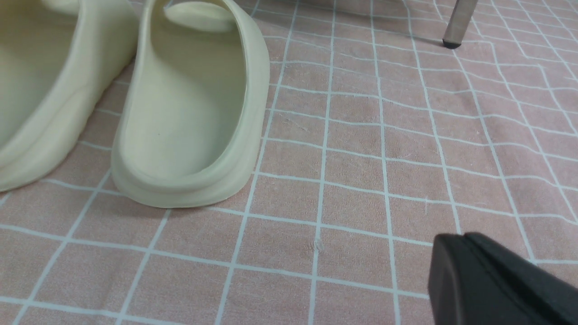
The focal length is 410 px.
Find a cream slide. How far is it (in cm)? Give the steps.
Location: (185, 148)
Edge pixels: (129, 89), (263, 118)
Size in pixels = √((263 − 129)² + (118 − 89)²) = 137 px
True size ≈ 9.7 cm
Distance from the camera = focal length × true size ÷ size in pixels = 410 × 9.7 ÷ 137 = 29.0 cm
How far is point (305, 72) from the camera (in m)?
0.415
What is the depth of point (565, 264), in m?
0.275
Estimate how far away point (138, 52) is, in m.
0.311
